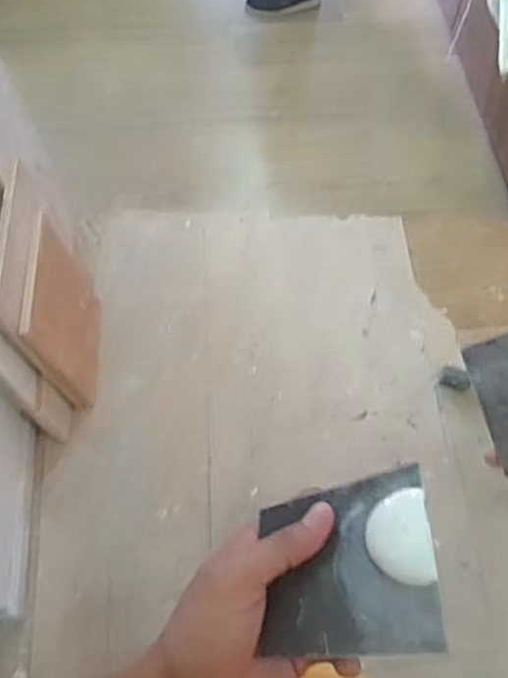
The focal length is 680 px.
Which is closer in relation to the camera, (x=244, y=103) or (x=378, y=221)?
(x=378, y=221)

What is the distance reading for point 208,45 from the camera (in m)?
2.361

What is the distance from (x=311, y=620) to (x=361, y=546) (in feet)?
0.149

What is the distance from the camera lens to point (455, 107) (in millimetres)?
1886

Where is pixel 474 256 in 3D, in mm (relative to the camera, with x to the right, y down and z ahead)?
(606, -235, 1790)

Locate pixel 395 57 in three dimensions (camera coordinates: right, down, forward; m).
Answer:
(0.458, -0.909, 2.054)

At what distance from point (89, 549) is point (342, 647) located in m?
1.244

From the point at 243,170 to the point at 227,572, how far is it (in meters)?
1.688

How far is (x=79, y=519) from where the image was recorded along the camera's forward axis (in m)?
1.520

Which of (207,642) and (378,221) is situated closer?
(207,642)

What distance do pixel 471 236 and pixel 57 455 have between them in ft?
3.909

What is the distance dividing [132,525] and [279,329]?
57.6 cm

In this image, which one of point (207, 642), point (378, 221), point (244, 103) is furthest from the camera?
point (244, 103)

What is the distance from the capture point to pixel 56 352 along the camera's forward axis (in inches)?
56.78

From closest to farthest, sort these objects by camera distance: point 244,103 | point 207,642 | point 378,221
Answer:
point 207,642
point 378,221
point 244,103

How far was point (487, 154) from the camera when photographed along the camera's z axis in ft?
6.445

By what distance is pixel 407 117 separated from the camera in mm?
1991

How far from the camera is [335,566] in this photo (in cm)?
37.8

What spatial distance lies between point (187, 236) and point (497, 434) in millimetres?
1470

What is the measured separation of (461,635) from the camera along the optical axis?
143.1cm

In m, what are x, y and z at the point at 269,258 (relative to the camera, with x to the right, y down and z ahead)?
(0.049, -0.233, 1.839)

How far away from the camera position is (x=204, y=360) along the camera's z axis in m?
1.695
